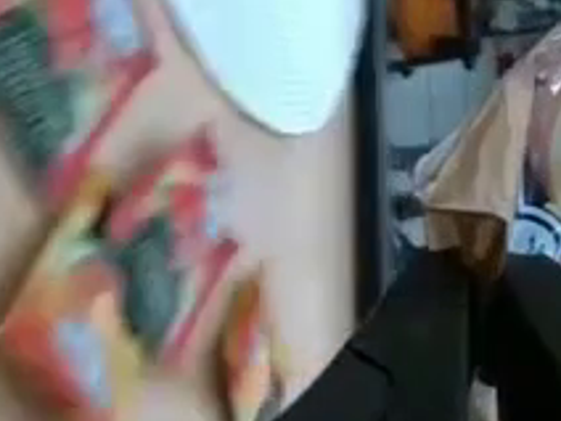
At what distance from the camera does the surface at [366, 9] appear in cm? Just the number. 59.8
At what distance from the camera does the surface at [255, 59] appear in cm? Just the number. 40.5
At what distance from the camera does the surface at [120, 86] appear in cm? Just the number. 28.0
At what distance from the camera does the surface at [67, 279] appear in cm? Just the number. 24.6
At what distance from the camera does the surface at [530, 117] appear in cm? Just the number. 10.9
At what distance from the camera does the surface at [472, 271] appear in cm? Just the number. 9.4
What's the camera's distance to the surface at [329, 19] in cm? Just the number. 51.9
